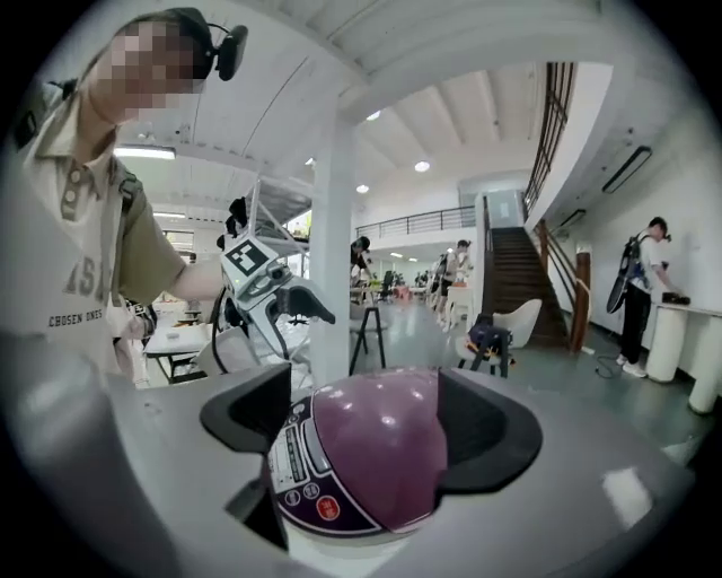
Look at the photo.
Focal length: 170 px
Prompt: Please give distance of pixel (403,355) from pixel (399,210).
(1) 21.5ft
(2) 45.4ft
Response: 1

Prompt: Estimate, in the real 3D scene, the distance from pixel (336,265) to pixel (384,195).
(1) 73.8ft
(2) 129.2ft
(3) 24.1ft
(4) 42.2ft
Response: 3

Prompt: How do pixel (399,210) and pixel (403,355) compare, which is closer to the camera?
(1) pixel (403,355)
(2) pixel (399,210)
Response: 1

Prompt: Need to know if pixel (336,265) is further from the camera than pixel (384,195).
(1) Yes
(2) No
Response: 2

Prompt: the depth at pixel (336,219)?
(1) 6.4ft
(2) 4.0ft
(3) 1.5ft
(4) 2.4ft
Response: 2

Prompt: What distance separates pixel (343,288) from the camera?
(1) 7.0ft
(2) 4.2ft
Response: 2

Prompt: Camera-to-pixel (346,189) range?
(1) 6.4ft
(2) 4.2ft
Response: 2

